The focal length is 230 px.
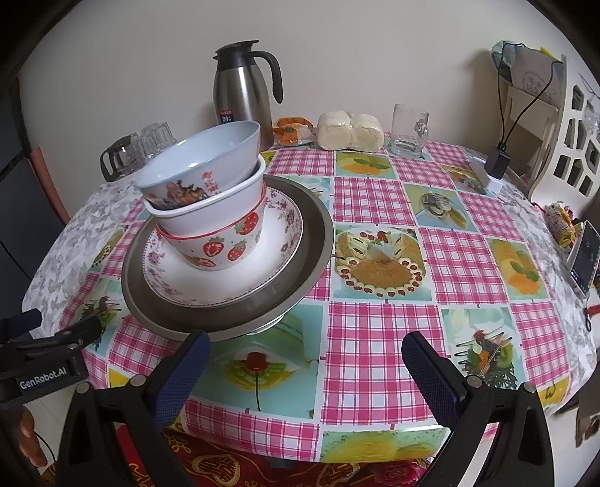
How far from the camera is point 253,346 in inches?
8.07

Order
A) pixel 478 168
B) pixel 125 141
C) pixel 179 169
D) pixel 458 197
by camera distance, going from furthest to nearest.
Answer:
pixel 125 141
pixel 478 168
pixel 458 197
pixel 179 169

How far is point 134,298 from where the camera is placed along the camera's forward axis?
0.567 feet

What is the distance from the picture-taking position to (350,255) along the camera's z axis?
0.273 metres

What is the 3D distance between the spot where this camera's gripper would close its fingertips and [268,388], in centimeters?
9.2

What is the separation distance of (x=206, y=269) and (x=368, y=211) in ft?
0.774

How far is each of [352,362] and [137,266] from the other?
0.238 m

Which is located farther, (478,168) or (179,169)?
(478,168)

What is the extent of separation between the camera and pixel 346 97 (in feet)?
1.684

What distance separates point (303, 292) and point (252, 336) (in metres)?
0.079

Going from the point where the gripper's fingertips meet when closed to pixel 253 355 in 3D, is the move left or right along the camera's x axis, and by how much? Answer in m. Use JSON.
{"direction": "left", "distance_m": 0.048}

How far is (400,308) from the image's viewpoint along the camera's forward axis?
0.225 meters

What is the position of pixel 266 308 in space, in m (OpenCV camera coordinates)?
(-0.028, 0.033, 0.170)

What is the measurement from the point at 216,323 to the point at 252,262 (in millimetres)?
79

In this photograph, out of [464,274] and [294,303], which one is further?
[464,274]

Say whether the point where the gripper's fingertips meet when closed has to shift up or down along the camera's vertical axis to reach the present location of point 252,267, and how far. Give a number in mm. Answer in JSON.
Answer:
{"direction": "up", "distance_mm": 33}

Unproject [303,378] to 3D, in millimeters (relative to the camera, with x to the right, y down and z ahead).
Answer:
(0, 100, 184)

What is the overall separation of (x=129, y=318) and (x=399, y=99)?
773 millimetres

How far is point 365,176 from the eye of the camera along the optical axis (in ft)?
1.264

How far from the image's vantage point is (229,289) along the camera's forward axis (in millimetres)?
205

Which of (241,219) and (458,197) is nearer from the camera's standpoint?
(241,219)

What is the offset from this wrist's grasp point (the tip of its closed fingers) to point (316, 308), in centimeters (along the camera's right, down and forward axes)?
(1.1, 0.8, 10.2)

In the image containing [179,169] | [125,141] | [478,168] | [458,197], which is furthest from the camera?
[125,141]

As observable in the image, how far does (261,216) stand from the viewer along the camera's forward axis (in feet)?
0.675

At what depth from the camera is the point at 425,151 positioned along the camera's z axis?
1.570ft

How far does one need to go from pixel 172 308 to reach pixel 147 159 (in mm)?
583

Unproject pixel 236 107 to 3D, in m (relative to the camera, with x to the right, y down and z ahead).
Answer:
(-0.141, -0.328, 0.386)
